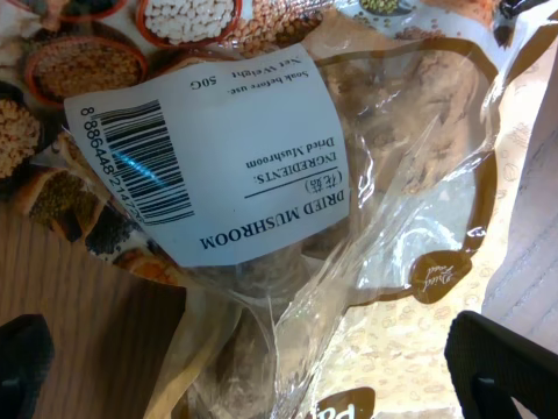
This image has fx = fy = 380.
the point at x=309, y=221 depth from viewpoint = 7.6 cm
depth at the point at x=183, y=324 = 13.5 cm
nearer of the point at x=531, y=285 and the point at x=520, y=113 = The point at x=520, y=113
